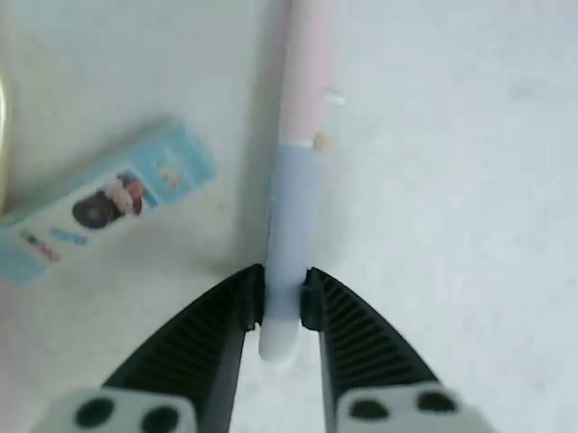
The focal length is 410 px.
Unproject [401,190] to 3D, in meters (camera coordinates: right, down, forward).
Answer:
(0.039, -0.010, 0.154)

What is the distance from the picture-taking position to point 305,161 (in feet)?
0.421

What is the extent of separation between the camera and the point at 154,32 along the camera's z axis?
0.419 feet

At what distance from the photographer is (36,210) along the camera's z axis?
0.398 ft

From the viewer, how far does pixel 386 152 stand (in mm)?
150

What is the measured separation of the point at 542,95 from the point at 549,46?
17 millimetres

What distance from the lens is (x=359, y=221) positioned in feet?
0.507

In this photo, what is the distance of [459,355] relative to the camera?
0.562 ft

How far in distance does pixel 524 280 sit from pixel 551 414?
0.072 m

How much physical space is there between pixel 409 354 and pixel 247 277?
0.056 m

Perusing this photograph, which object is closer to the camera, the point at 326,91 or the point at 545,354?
the point at 326,91

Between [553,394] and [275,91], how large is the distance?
18.2 cm

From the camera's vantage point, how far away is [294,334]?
0.139 metres

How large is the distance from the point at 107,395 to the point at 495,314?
0.151 m

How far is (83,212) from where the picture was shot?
0.124 m

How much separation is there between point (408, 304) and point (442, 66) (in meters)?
0.091

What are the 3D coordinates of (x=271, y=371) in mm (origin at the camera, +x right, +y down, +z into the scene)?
(-11, 62, 164)

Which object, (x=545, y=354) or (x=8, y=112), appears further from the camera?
(x=545, y=354)

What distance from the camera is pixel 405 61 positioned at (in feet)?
0.467

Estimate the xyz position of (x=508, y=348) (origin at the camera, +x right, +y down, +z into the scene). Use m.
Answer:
(0.090, 0.056, 0.175)

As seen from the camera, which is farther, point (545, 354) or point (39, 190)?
point (545, 354)
